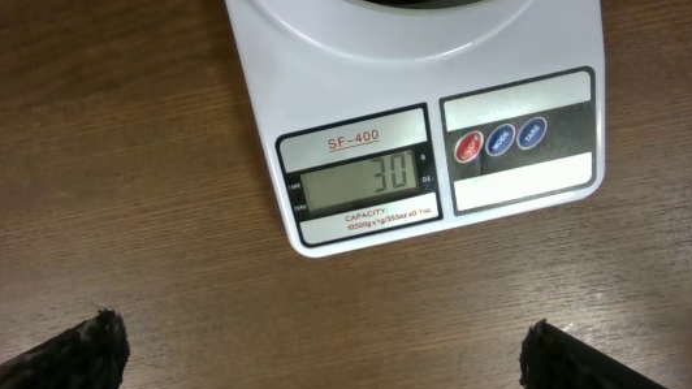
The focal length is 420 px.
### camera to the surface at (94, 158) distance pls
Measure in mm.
206 millimetres

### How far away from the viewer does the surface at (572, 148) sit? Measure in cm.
19.5 centimetres

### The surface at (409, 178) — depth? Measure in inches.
7.7 inches

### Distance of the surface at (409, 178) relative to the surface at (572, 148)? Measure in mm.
76 millimetres

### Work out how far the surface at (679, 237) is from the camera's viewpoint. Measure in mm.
225 millimetres

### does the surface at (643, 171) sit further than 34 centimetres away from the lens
No

